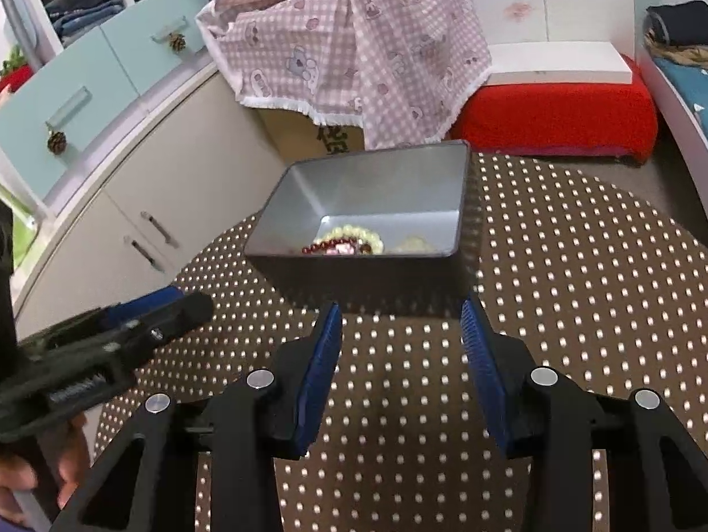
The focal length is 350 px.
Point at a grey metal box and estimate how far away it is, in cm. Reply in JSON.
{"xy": [370, 269], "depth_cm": 19.3}
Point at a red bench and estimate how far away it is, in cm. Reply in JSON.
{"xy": [560, 114], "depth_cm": 108.4}
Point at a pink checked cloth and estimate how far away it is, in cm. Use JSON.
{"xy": [357, 36], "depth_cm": 65.2}
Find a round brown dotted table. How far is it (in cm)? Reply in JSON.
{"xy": [605, 304], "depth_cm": 19.1}
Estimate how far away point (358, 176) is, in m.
0.270
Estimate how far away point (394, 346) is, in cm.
21.8
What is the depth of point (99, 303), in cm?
53.8
